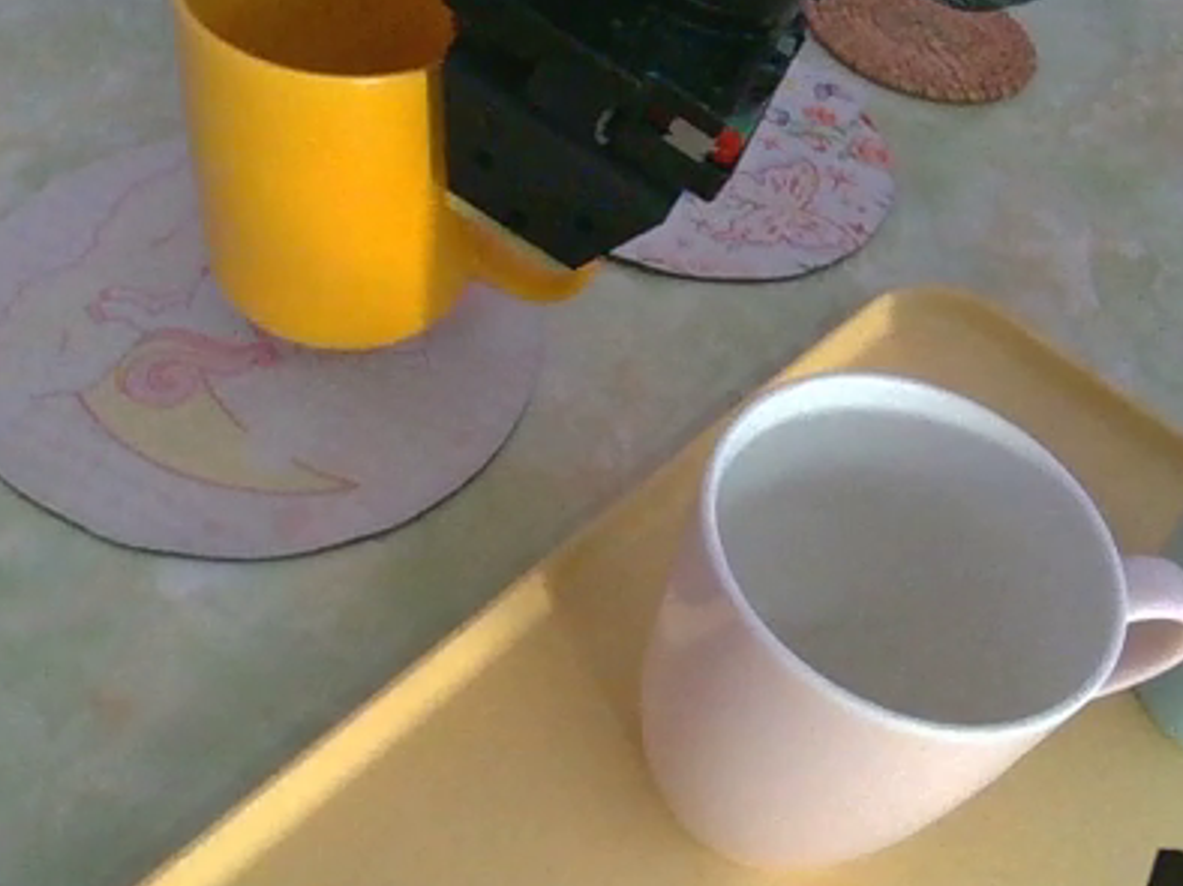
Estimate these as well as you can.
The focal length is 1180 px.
The round moon-print coaster located at (232, 418) is where the pink cup located at (908, 614) has to end up. Which way does it move, left or right? Left
in this photo, which way does the yellow cup located at (307, 133) have to slide to end up at the pink cup located at (908, 614): right or left? Right
Is the pink cup located at (908, 614) wider than 20 centimeters across? Yes or no? No
If the yellow cup located at (307, 133) is your reference, is the pink cup located at (908, 614) up or down in this image? Down
